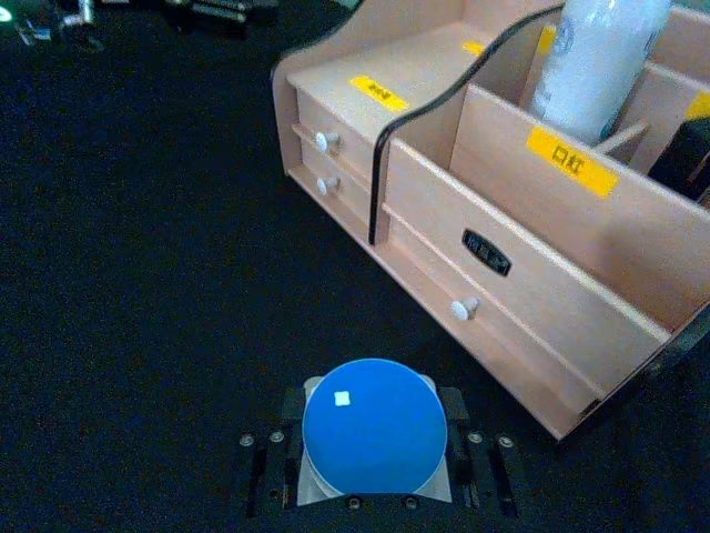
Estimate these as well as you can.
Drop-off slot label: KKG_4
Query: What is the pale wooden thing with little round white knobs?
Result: A desk organizer with drawers
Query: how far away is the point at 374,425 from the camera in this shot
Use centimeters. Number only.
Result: 14.2
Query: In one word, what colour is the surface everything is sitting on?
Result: Black
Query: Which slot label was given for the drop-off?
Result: The drop-off slot label is KKG_4.
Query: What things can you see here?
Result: There is a wooden desk organizer with small drawers and yellow labels, a white bottle, a dark object in a compartment, and a round blue object held by the gripper.
